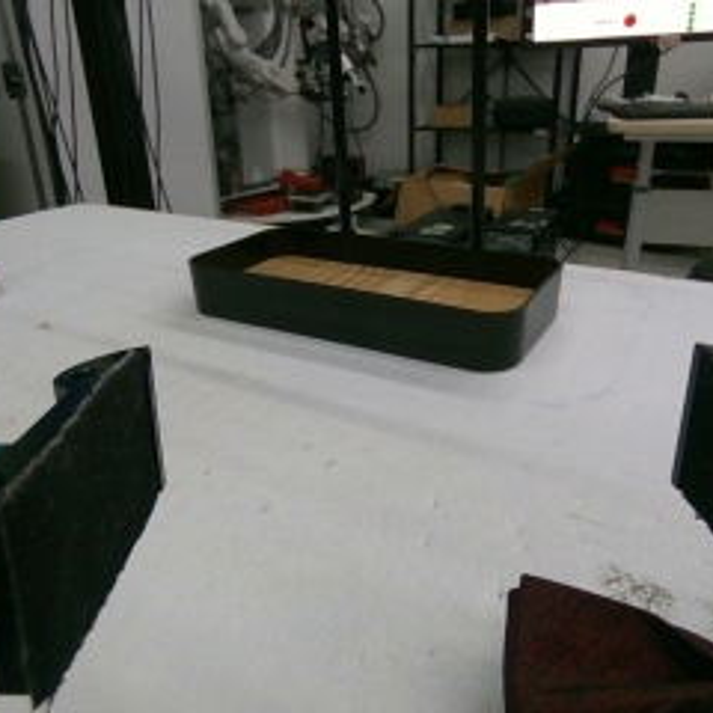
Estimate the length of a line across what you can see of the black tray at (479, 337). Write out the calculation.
Real span ≈ 19.2 cm
Edges: (195, 277), (549, 317)
Apparent span = √((549 - 195)² + (317 - 277)²) = 356 px
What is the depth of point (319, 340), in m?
0.337
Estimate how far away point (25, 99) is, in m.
1.956
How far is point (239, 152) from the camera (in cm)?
305.0
